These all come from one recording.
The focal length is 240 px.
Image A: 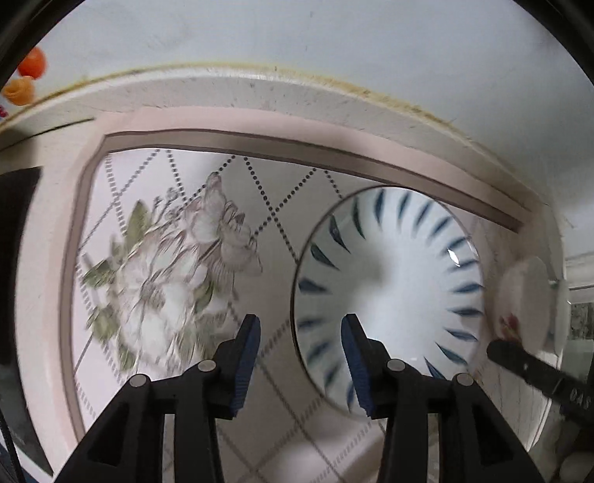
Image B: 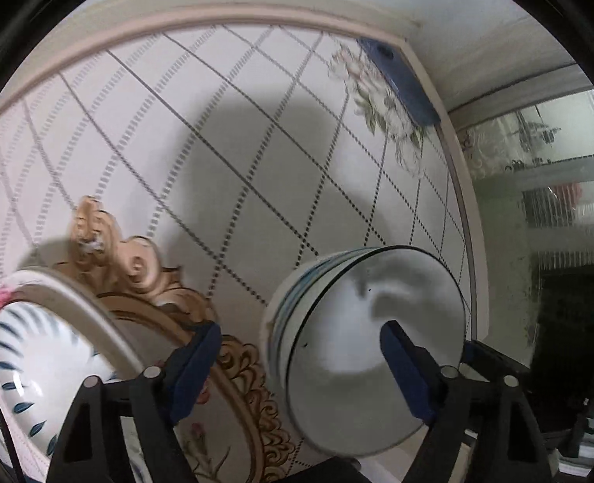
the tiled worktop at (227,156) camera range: 17.3 cm
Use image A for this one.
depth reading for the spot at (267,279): 16.6 cm
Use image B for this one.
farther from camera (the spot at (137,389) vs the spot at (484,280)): The spot at (484,280)
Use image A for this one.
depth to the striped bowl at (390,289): 18.2 cm
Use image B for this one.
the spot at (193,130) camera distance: 16.5 cm
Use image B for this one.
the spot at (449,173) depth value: 27.0 cm
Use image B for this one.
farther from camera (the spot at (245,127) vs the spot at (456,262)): The spot at (456,262)
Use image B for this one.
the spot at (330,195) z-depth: 20.0 cm
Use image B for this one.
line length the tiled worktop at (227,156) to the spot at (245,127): 3.2 cm
